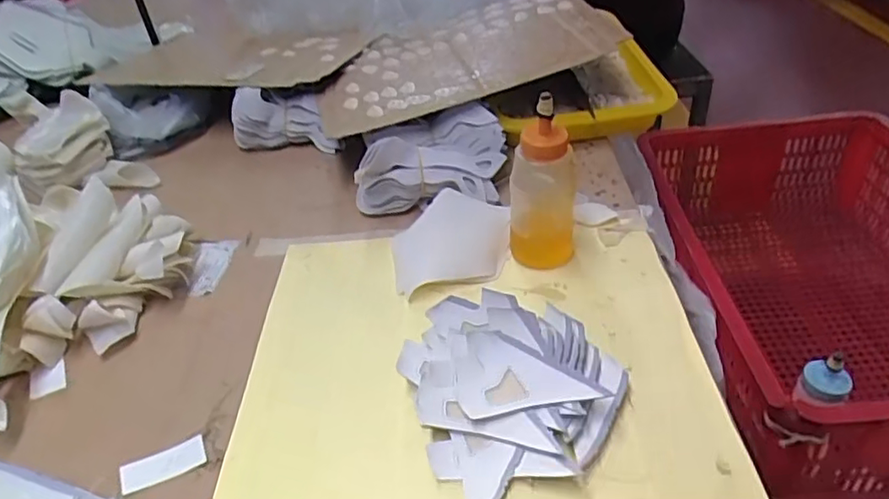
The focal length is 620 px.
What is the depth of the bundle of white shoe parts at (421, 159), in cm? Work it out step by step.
Endpoints: (354, 173), (507, 156)
Real size ≈ 14.9 cm
Size in the image = √((507 - 354)² + (173 - 156)²) = 154 px
Depth = focal length · real size / size in the image = 620 · 14.9 / 154 = 60.0 cm
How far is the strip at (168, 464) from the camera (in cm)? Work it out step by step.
Endpoints: (120, 483), (204, 447)
Real size ≈ 5.8 cm
Size in the image = √((204 - 120)² + (483 - 447)²) = 91 px
Depth = focal length · real size / size in the image = 620 · 5.8 / 91 = 39.5 cm
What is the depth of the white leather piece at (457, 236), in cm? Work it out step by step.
Endpoints: (391, 243), (509, 243)
Real size ≈ 9.9 cm
Size in the image = 509 - 391 = 118 px
Depth = focal length · real size / size in the image = 620 · 9.9 / 118 = 52.0 cm
